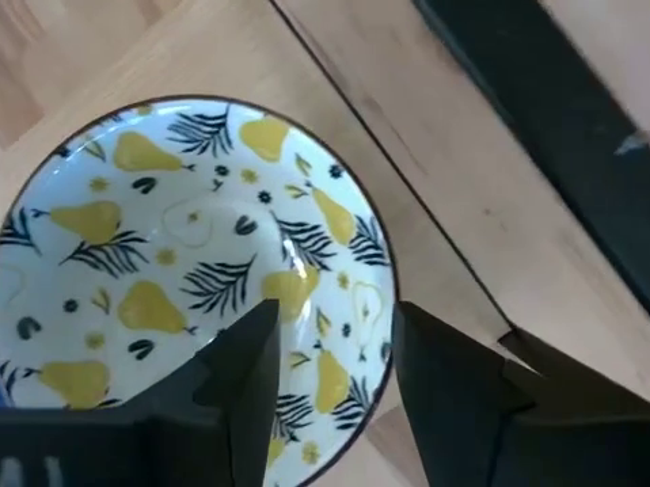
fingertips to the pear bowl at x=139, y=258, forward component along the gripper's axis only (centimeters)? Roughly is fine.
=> Approx. 5 centimeters.
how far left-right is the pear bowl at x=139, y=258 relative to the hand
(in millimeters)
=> Should be 68 millimeters left.
